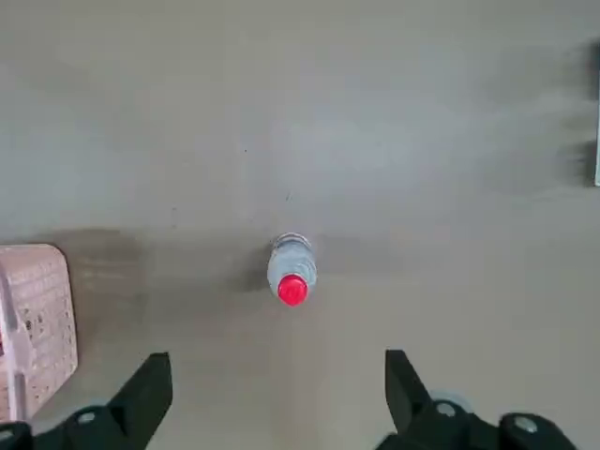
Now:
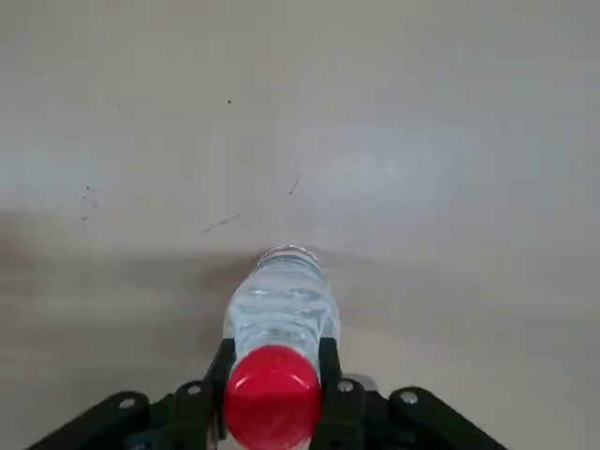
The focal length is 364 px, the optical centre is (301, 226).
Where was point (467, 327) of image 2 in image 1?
[396, 264]
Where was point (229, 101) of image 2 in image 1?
[246, 151]
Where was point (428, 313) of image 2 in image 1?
[373, 259]
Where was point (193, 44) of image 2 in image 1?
[222, 121]
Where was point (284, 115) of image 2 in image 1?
[279, 156]
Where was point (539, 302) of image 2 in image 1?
[436, 245]
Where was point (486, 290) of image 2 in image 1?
[405, 242]
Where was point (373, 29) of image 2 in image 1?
[324, 100]
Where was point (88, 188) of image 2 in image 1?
[173, 210]
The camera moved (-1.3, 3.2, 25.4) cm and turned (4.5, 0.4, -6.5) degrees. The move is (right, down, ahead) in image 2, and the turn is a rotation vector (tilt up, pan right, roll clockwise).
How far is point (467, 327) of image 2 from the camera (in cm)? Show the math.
Match in image 1: (396, 264)
Lens distortion: small
Corrected for the turn = (396, 264) rotated by (-4.5, -0.4, 6.5) degrees = (388, 304)
Shift in x = 388 - 467 = -79 px
Pixels from centre = 388 - 301 = 87 px
Depth = (focal length × move right - pixels from centre × move ahead) / shift = (364 × (-1.3) - 87 × 25.4) / (-79) = (-473.2 - 2209.8) / (-79) = -2683 / (-79) = 34.0 cm
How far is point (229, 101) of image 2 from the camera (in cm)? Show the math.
Match in image 1: (246, 151)
Lens distortion: small
Corrected for the turn = (246, 151) rotated by (-4.5, -0.4, 6.5) degrees = (251, 174)
Shift in y = 174 - 101 = 73 px
Pixels from centre = 174 - 226 = -52 px
Depth = (focal length × move down - pixels from centre × move ahead) / shift = (364 × 3.2 - (-52) × 25.4) / 73 = (1164.8 - (-1320.8)) / 73 = 2485.6 / 73 = 34.0 cm
